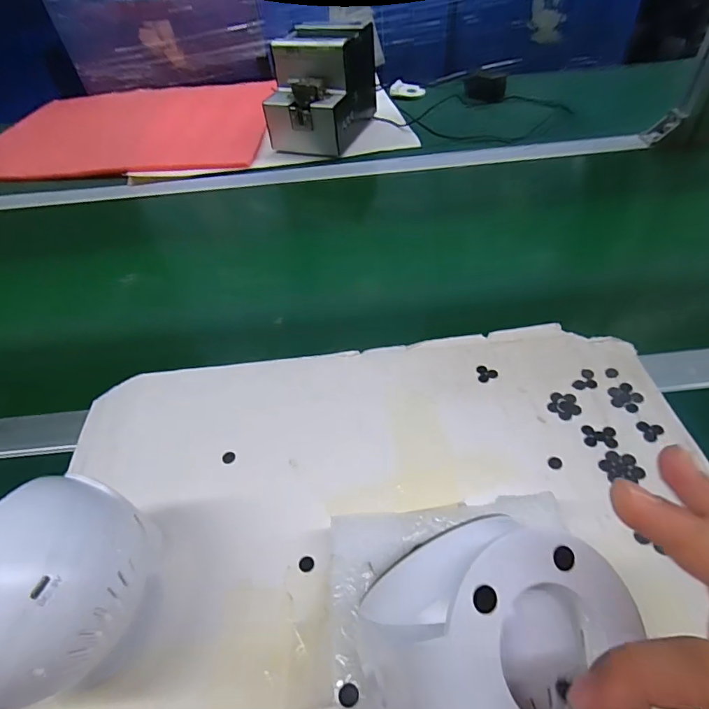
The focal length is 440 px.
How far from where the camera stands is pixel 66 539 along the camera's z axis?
0.21 meters

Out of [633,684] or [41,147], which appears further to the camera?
[41,147]

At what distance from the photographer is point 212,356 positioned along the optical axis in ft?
5.21

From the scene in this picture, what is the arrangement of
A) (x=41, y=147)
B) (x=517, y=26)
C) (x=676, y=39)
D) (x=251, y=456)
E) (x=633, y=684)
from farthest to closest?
1. (x=676, y=39)
2. (x=517, y=26)
3. (x=41, y=147)
4. (x=251, y=456)
5. (x=633, y=684)

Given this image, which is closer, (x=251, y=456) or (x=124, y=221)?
(x=251, y=456)

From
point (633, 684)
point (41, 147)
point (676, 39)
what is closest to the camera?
point (633, 684)

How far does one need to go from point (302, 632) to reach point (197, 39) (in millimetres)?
1108

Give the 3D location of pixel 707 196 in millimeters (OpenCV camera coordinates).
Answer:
(915, -410, 1138)

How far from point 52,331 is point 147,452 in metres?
1.09

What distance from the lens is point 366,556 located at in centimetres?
26.5

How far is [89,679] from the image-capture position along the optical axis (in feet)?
0.85

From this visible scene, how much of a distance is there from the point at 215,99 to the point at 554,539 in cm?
109.1

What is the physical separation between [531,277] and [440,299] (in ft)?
0.97

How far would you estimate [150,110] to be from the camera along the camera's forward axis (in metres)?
0.94

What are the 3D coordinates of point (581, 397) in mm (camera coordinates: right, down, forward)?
(193, 37, 374)

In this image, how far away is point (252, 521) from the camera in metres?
0.32

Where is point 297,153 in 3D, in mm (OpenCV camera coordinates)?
(-94, -331, 725)

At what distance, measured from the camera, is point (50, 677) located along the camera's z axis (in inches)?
7.90

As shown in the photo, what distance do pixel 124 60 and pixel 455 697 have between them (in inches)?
47.21

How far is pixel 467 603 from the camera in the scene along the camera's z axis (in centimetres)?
16.2

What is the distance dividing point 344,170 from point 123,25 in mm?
602

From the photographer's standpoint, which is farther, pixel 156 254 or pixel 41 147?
pixel 156 254

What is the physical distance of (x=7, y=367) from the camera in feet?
3.71
